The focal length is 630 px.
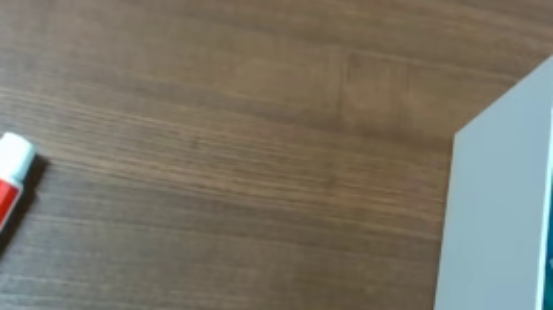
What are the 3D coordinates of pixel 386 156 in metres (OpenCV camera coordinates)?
(0.062, 0.002, 0.351)

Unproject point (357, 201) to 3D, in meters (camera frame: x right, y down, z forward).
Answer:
(0.044, 0.026, 0.339)

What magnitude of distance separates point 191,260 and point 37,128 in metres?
0.10

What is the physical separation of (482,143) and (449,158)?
0.135ft

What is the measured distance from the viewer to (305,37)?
1.210 ft

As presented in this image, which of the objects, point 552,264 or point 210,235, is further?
point 210,235

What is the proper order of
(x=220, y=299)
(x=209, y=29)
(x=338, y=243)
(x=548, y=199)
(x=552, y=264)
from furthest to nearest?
1. (x=209, y=29)
2. (x=338, y=243)
3. (x=220, y=299)
4. (x=552, y=264)
5. (x=548, y=199)

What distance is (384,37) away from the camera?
0.38 m

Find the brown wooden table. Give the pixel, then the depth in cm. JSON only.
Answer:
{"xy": [259, 76], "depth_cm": 35.5}

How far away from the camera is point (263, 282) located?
31.5 centimetres

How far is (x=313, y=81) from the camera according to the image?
0.36 m

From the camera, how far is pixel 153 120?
13.20 inches

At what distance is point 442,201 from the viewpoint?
1.140 feet

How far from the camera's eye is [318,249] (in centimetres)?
32.5

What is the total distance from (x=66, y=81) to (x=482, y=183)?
0.716 feet

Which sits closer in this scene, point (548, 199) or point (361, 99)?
point (548, 199)

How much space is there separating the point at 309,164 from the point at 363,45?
0.273 feet

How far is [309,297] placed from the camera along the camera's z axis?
1.036 ft
